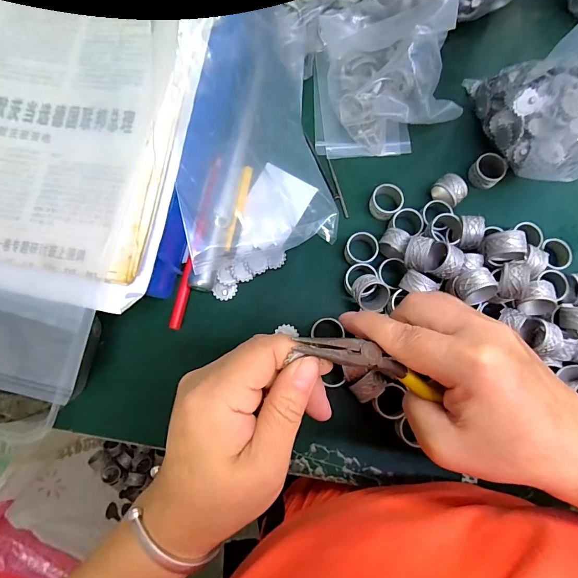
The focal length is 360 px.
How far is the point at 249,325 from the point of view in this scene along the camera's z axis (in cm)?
31.2

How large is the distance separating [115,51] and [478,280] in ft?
0.979

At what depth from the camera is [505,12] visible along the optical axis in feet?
1.223

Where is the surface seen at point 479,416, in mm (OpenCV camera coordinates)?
(88, 59, 161)

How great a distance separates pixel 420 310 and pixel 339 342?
4.8 cm

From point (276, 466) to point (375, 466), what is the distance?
160 millimetres

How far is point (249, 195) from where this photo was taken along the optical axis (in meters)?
0.328

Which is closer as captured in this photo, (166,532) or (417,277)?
(166,532)

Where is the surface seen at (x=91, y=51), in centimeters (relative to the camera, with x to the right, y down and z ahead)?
(-13.3, -16.1, 25.5)

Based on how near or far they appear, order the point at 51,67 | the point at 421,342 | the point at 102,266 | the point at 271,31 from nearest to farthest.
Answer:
1. the point at 421,342
2. the point at 102,266
3. the point at 51,67
4. the point at 271,31

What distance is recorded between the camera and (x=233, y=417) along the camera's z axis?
160 mm

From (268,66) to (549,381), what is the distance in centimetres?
33.6

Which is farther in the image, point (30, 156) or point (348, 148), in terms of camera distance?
point (348, 148)

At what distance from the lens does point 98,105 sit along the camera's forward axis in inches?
9.73

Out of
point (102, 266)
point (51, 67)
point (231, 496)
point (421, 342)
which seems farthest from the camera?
point (51, 67)

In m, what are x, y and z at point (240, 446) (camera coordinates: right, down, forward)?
(-0.021, 0.070, 0.160)

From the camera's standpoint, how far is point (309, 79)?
0.354m

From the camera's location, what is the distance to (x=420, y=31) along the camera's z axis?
0.907ft

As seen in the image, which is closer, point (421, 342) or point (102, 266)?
point (421, 342)

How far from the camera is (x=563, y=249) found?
30.6cm

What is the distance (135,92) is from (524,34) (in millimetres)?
398

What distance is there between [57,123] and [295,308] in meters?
0.213

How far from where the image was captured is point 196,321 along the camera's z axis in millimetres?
312
